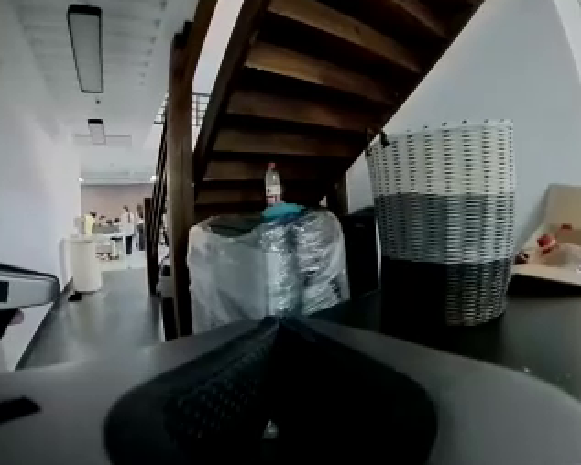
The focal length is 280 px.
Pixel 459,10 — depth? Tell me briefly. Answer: In camera coordinates, pixel 459,10 has a depth of 122.7 centimeters.
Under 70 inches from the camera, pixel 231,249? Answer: yes
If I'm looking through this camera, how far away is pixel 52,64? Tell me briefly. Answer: The z-distance from the camera to pixel 52,64 is 191.5 centimeters.
